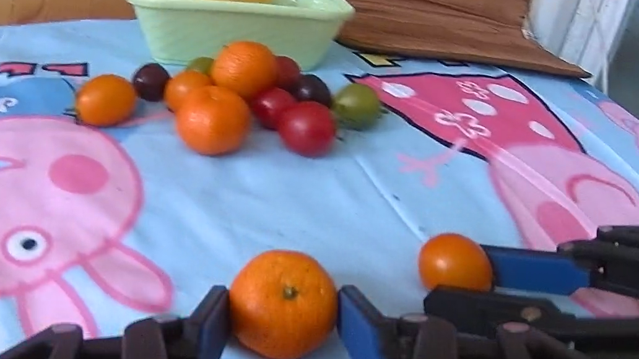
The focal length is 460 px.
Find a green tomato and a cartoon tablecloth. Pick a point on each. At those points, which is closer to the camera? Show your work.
Green tomato: at (356, 104), depth ≈ 26.9 cm
Cartoon tablecloth: at (217, 211), depth ≈ 20.5 cm
Depths: 20.5 < 26.9
Closer: cartoon tablecloth
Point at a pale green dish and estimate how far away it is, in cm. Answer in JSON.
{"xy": [241, 25], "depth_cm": 30.2}
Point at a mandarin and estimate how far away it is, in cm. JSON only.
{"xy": [284, 302], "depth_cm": 13.4}
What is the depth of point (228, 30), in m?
0.30
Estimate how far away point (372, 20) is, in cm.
48.1
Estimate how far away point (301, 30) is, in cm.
31.4
